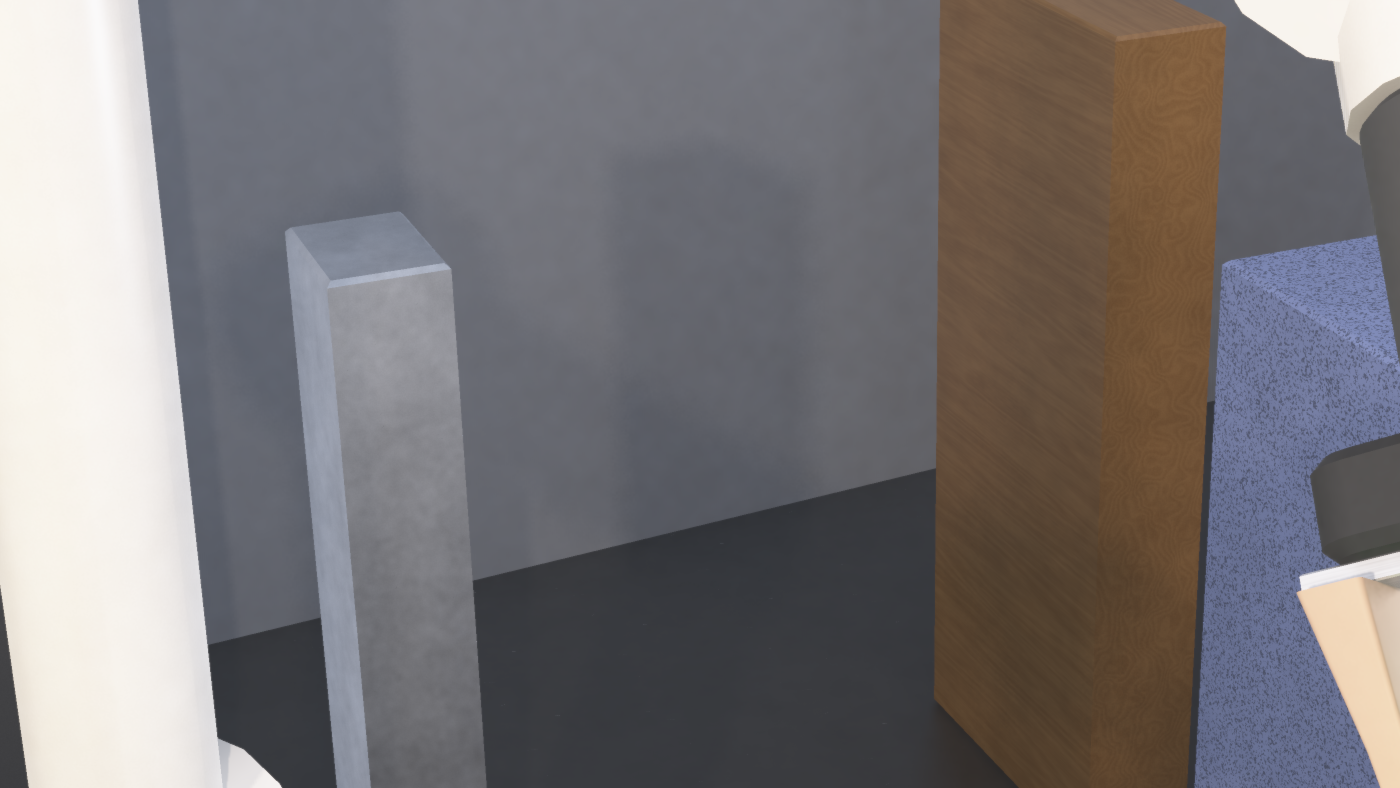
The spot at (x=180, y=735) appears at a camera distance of 0.93 m.
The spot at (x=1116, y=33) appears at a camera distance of 2.61 m.
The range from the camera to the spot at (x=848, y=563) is 3.65 m.
